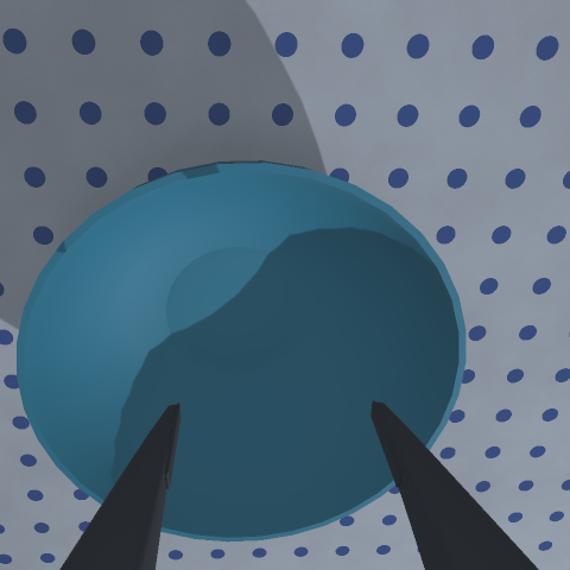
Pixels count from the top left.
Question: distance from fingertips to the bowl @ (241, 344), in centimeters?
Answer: 11.3 centimeters

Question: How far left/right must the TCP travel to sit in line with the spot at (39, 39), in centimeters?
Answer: left: 10.0 centimeters

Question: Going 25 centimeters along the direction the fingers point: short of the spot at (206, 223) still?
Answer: no

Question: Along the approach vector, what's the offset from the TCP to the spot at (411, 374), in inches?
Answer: 2.7 inches

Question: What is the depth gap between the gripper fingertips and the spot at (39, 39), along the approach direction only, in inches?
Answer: 4.1 inches

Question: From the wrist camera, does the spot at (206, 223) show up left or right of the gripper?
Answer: left

